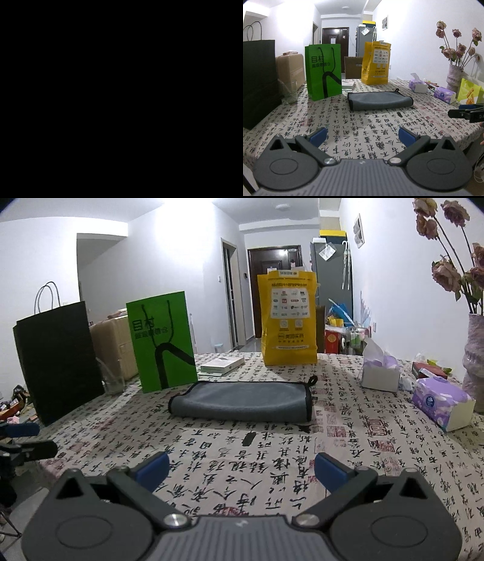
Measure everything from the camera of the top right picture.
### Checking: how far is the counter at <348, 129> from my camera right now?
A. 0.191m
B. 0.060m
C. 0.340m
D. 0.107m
C. 0.340m

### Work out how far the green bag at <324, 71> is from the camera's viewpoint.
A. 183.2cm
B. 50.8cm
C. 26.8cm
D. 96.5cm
B. 50.8cm

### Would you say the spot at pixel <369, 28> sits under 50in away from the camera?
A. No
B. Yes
A. No

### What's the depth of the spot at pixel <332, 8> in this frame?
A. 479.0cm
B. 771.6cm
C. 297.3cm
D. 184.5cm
C. 297.3cm

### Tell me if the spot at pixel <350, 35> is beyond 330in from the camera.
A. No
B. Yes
A. No

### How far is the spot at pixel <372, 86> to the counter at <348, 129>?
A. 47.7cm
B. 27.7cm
A. 47.7cm

